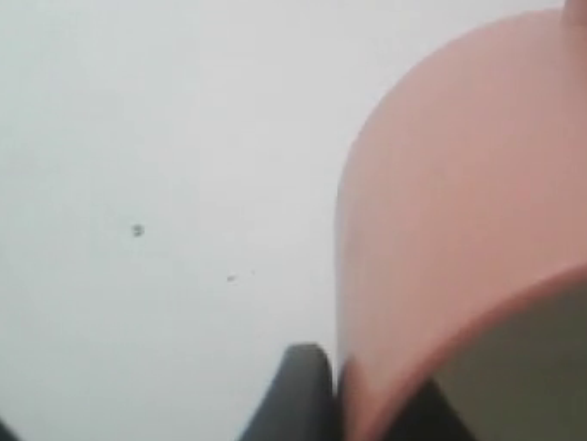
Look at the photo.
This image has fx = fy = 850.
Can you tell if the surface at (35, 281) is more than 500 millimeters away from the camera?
No.
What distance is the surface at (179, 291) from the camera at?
About 236 millimeters.
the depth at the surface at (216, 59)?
About 222 millimeters.
